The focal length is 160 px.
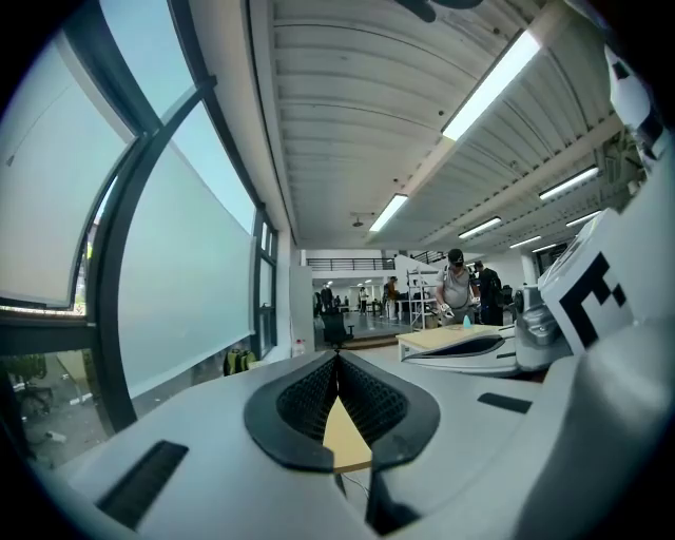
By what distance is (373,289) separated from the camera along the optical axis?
5.213m

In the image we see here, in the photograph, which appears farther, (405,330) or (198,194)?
(405,330)

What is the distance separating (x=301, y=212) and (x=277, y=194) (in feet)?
3.256

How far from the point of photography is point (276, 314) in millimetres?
2675

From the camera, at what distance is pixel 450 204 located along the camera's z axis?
8.467 ft

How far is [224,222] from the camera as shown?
4.000 feet

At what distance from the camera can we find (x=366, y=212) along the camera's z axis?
300.7cm

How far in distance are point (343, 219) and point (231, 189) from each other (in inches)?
91.28

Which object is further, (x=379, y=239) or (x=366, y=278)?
(x=366, y=278)

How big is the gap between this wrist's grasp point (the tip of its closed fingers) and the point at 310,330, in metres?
2.797

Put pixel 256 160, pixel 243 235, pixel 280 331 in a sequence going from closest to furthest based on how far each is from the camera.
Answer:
pixel 256 160, pixel 243 235, pixel 280 331

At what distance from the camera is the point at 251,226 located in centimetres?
194.5

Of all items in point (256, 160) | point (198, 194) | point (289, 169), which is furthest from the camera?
point (289, 169)

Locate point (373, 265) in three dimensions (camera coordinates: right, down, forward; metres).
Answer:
(1.287, -0.296, 5.317)

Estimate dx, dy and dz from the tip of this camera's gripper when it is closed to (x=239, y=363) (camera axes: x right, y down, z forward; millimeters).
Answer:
(-752, 641, 921)

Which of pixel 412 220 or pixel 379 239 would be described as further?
pixel 379 239

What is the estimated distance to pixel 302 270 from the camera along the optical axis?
2911 millimetres

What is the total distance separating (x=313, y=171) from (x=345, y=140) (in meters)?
0.617

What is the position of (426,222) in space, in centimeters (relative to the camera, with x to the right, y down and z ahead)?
(213.4, -122.7, 336.3)

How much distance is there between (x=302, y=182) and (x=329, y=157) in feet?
2.001

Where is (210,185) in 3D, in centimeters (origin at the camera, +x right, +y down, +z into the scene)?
(-100.0, -71.0, 97.7)

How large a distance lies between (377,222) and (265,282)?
212.6 centimetres

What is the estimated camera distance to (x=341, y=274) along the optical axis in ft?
16.860

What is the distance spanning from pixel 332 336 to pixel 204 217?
2.882m

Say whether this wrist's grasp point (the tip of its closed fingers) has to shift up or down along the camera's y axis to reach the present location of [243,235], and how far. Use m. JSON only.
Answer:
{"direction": "up", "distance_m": 0.488}

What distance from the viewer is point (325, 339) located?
119.15 inches

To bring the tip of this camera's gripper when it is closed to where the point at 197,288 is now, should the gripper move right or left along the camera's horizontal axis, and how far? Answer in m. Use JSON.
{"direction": "left", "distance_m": 0.946}
